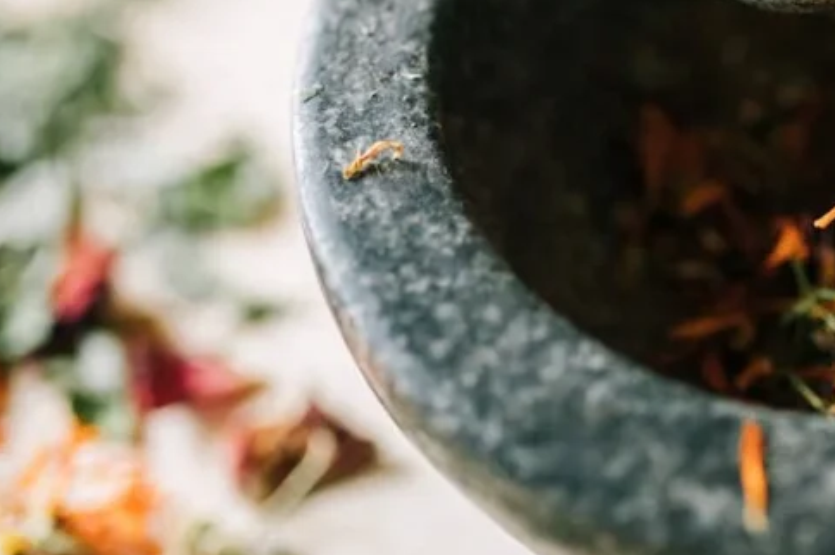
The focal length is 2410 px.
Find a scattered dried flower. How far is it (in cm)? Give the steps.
Location: (299, 455)
Edge pixels: (233, 464), (373, 443)
Size in pixels = sqrt((373 - 233)**2 + (464 - 443)**2) = 142 px
Physical size ~ 2.1 cm
Depth = focal length * physical size / size in pixels = 2410 * 2.1 / 142 = 35.6 cm
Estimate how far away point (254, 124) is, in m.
0.407
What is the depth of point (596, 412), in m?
0.282
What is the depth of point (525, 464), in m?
0.277
